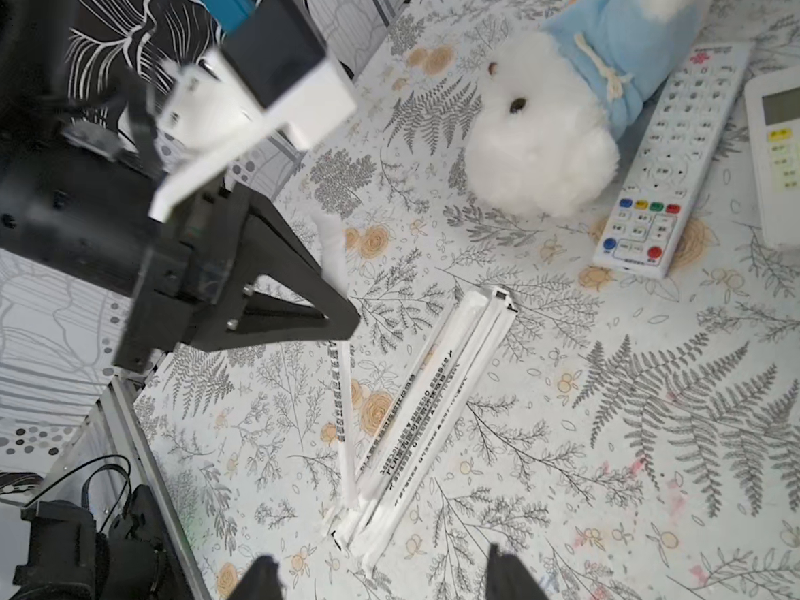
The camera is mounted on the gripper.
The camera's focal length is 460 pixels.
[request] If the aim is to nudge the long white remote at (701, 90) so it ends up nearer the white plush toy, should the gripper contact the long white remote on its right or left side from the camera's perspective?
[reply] right
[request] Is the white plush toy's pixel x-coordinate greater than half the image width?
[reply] yes
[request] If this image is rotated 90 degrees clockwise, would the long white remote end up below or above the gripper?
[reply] below
